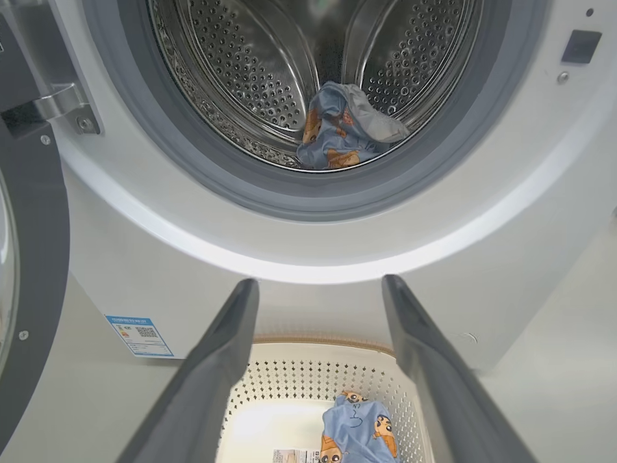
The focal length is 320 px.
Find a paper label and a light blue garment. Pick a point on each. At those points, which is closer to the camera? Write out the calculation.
Paper label: at (135, 329), depth ~ 44.0 cm
Light blue garment: at (357, 420), depth ~ 39.9 cm
Comparison: 39.9 < 44.0
Closer to the camera: light blue garment
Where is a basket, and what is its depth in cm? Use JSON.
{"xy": [297, 376], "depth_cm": 44.6}
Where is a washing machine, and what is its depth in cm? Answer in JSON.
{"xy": [109, 111], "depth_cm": 26.5}
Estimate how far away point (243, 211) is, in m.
0.331
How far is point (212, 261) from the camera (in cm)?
35.3
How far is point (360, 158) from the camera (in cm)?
37.5
